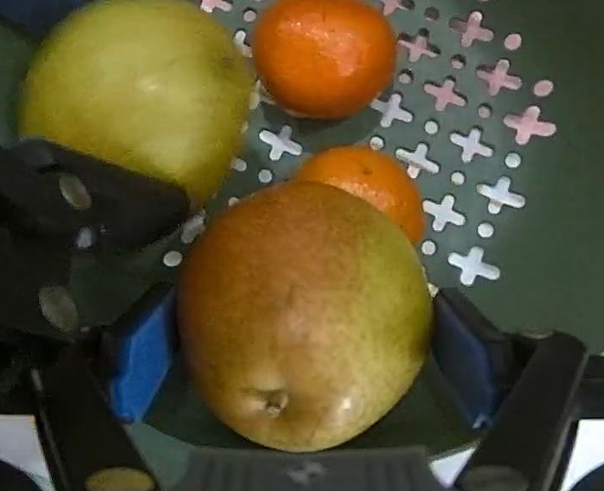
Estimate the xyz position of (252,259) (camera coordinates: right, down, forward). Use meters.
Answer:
(-0.009, 0.003, 0.122)

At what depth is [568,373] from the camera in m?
0.08

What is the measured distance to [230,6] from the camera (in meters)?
0.21

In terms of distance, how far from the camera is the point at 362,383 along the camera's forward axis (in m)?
0.12

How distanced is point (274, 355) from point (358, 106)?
0.343 ft

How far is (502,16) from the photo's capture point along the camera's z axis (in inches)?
7.59

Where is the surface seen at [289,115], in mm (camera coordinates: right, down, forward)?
(-4, -42, 205)

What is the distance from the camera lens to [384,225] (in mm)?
131

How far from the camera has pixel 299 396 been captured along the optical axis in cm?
11.6

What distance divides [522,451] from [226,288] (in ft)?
0.23

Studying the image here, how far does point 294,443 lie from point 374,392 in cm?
1.9

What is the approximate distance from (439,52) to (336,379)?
131 millimetres

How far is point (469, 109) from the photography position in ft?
0.66

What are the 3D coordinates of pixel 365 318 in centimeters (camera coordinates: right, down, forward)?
(1.2, 1.4, 11.8)

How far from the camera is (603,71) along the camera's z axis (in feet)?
0.54

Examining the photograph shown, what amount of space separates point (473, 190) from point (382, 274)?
87mm

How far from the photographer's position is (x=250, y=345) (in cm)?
11.6

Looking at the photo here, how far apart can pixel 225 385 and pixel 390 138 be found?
0.11 m
